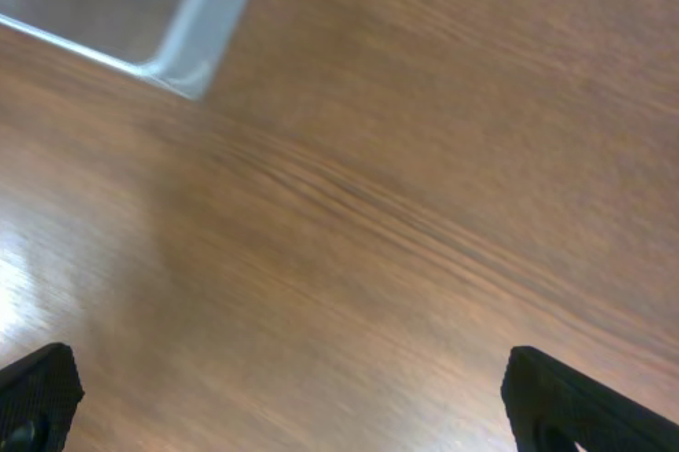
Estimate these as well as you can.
Laterally, the container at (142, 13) lies away from the gripper tips by 13 centimetres left.
The gripper's remaining advance to be level with the container is 37 centimetres.
